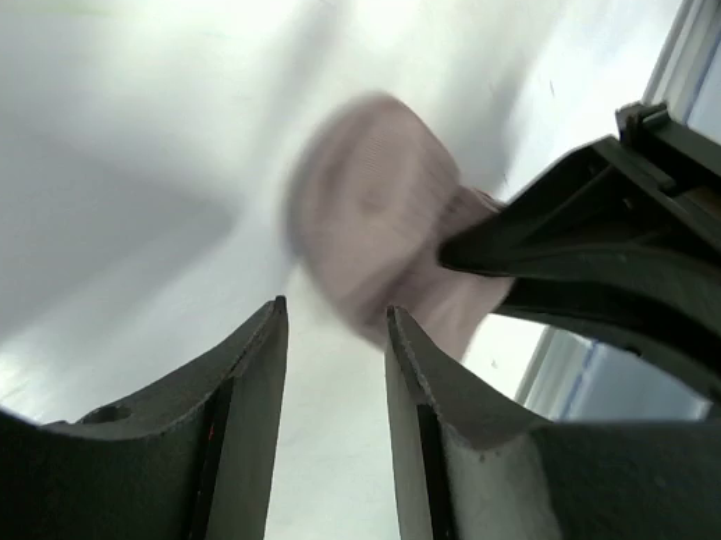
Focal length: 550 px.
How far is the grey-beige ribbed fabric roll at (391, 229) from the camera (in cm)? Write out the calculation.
True size ~ 9.6 cm
Endpoints: (313, 142), (476, 324)
Size in pixels = sqrt((476 - 313)**2 + (324 - 142)**2) = 244 px
Distance = focal length * true size / size in pixels = 550 * 9.6 / 244 = 21.6 cm
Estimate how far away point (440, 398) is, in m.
0.083
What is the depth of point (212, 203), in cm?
17.7
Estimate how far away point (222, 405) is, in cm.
8.2
